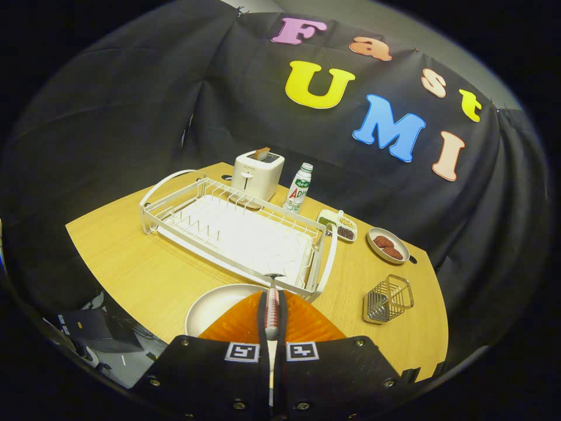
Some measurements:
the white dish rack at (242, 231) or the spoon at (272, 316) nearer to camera The spoon
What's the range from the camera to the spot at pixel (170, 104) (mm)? Around 669 millimetres
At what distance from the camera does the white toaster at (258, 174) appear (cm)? Around 53.9 centimetres
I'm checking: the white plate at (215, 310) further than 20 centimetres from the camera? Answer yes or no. Yes
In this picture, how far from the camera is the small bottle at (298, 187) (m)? Around 0.595 metres
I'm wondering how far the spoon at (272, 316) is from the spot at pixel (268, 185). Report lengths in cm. Around 51.1 centimetres
